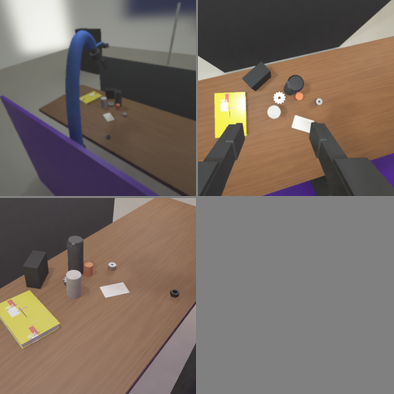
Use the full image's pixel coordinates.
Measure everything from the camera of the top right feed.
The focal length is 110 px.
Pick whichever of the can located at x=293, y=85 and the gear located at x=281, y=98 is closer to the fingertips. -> can
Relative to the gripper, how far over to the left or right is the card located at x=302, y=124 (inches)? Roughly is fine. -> 4 to the right
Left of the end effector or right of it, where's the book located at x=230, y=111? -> left
